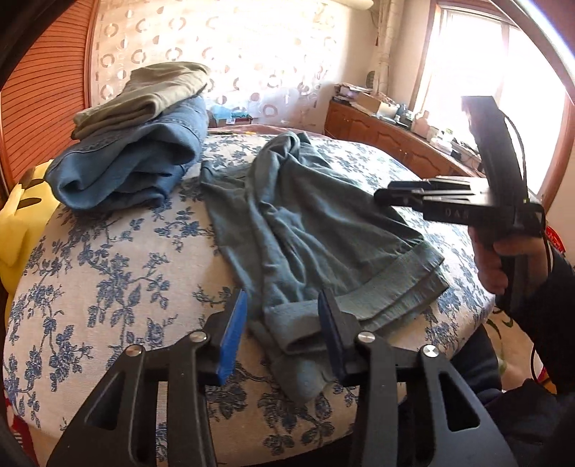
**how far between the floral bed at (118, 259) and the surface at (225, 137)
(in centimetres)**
32.9 cm

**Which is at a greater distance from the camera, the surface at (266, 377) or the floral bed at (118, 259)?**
The floral bed at (118, 259)

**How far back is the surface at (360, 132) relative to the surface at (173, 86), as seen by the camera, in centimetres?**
144.8 cm

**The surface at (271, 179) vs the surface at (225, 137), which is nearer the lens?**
The surface at (271, 179)

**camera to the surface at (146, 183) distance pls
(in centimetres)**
18.1 cm

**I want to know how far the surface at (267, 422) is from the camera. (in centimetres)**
9.1 cm

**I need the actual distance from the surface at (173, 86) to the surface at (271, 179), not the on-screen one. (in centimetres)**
15.6 cm

